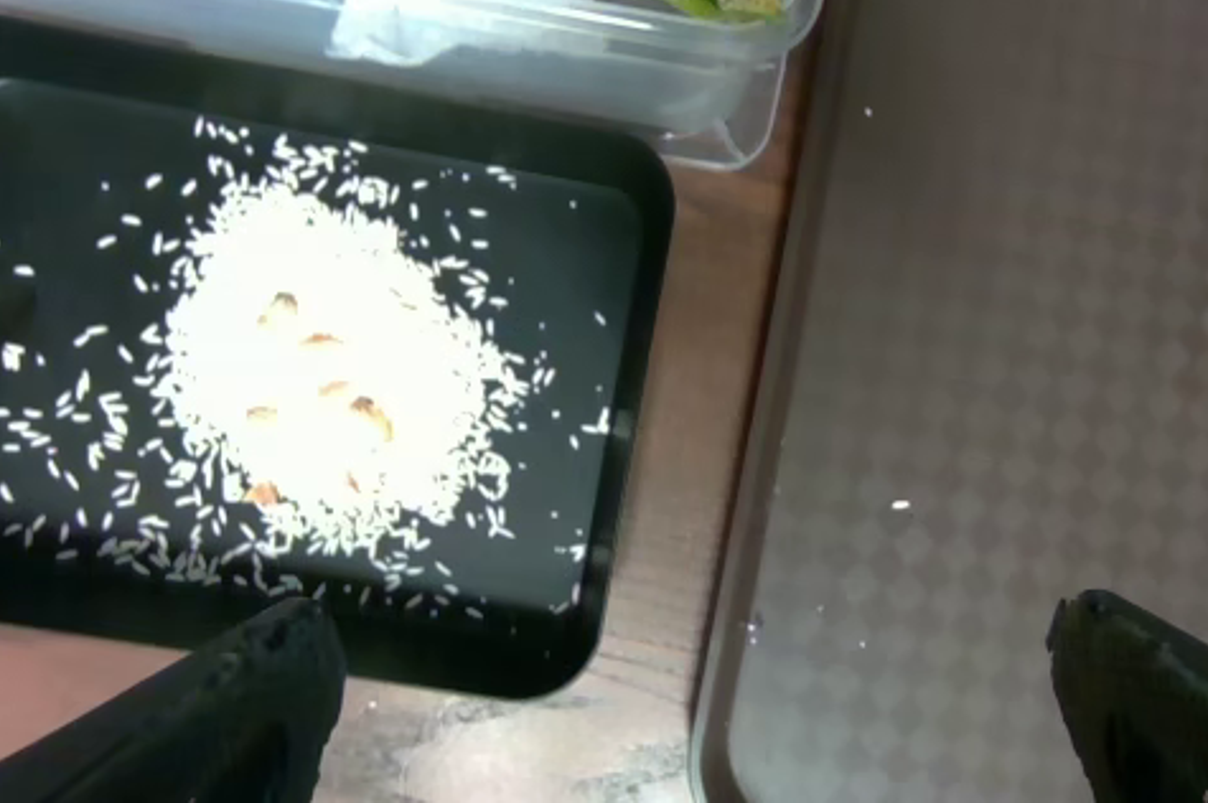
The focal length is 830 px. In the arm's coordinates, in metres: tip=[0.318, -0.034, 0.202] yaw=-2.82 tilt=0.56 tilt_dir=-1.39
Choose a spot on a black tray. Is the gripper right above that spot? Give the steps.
Black tray: pixel (31, 115)
Where the gripper would land: (634, 494)
Error right in the image ≈ -0.225 m
Error up in the image ≈ 0.136 m
Image right, in the arm's axes = (cos(yaw), sin(yaw)) = (cos(-2.82), sin(-2.82)) = (-0.949, -0.316)
Image up, in the arm's axes = (-sin(yaw), cos(yaw)) = (0.316, -0.949)
Move = error right × image right + error up × image up = -0.225 × (-0.949, -0.316) + 0.136 × (0.316, -0.949) = (0.257, -0.058) m
New position = tip + move = (0.318, -0.034) + (0.257, -0.058) = (0.575, -0.092) m
Distance to move = √(0.257² + (-0.058)²) = 0.263 m
Lined up (within 0.02 m)? 0.263 ≥ 0.02, so no
